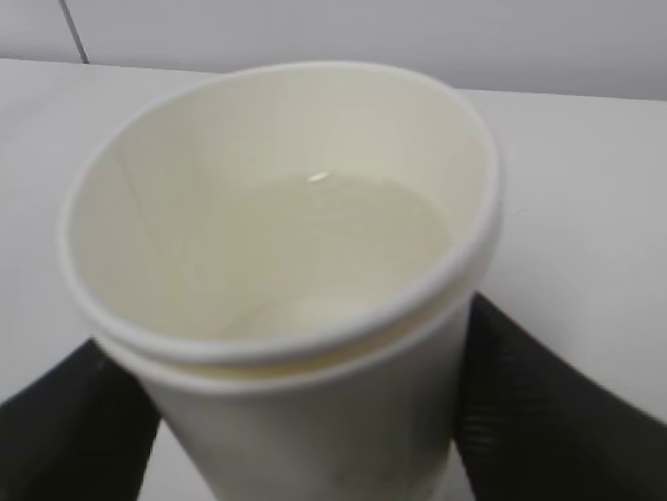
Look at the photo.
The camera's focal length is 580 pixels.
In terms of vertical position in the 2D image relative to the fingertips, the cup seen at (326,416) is further down.
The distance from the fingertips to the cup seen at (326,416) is 46 millimeters.
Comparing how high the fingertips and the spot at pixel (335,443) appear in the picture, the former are higher.
